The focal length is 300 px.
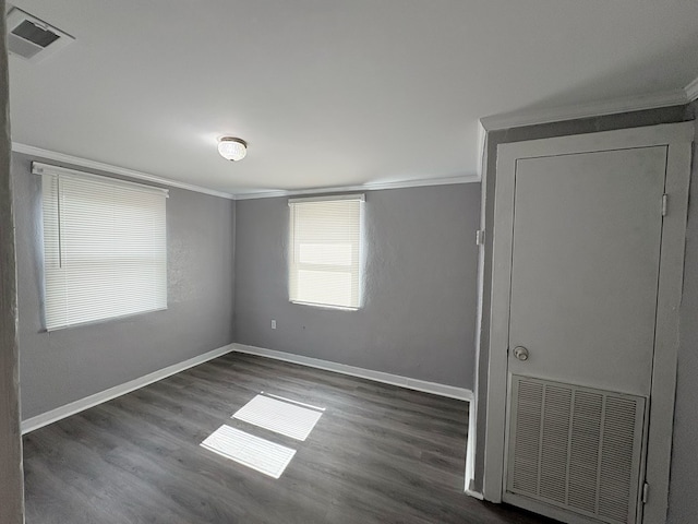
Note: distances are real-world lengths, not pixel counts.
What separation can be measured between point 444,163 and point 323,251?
182 centimetres

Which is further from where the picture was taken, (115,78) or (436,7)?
(115,78)

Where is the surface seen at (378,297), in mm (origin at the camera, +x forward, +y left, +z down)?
(3543, -355, 420)

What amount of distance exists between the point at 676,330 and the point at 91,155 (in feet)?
13.8

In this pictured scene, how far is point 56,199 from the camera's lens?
101 inches

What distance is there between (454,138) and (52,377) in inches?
150

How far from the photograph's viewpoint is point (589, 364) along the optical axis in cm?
163

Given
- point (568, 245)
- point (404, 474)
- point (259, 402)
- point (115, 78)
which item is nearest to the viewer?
point (115, 78)

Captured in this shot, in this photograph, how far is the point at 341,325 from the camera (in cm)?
375

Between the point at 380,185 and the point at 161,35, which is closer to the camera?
the point at 161,35

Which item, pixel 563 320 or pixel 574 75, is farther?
pixel 563 320

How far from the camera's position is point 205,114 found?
5.74 ft

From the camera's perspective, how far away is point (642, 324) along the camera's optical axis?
4.99 ft

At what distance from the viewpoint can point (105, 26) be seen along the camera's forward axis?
1.09 meters

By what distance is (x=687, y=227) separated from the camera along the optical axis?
143cm

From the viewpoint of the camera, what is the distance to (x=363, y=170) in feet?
9.65

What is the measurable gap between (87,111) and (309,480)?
8.79 feet

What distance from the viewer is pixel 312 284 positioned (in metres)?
3.93

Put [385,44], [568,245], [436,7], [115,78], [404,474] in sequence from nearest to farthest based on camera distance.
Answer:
1. [436,7]
2. [385,44]
3. [115,78]
4. [568,245]
5. [404,474]

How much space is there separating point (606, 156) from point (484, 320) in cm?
109

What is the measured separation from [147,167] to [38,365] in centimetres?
195

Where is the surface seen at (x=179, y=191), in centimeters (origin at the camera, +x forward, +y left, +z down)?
(363, 206, -85)

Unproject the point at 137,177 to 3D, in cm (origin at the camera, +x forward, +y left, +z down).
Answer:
(320, 226, -90)
